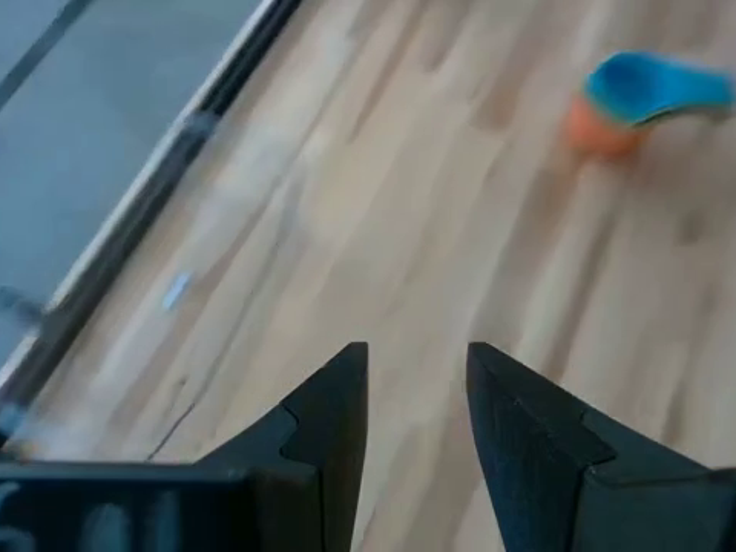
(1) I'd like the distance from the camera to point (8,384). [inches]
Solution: 17 inches
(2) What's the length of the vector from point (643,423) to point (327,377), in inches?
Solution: 16 inches
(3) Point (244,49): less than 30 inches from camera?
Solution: yes
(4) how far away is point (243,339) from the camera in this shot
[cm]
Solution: 45 centimetres
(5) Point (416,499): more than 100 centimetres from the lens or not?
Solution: no
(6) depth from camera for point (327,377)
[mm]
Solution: 86 millimetres
